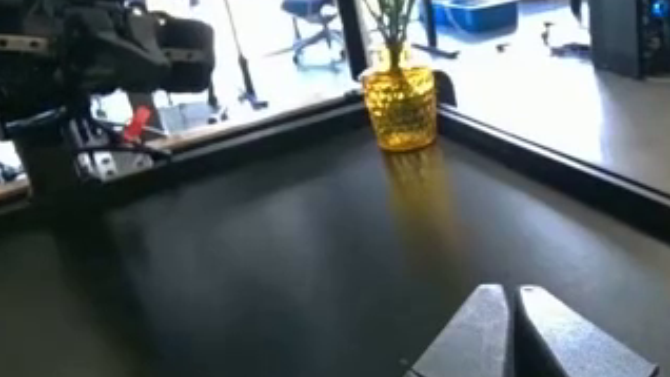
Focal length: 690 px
From the viewpoint of this photo, the surface at (228, 213) is 630 millimeters away.
The direct distance between the surface at (64, 30) and the surface at (373, 236) works out to 261 millimeters.
From where the picture was taken, the surface at (373, 236) is about 524 millimeters away.
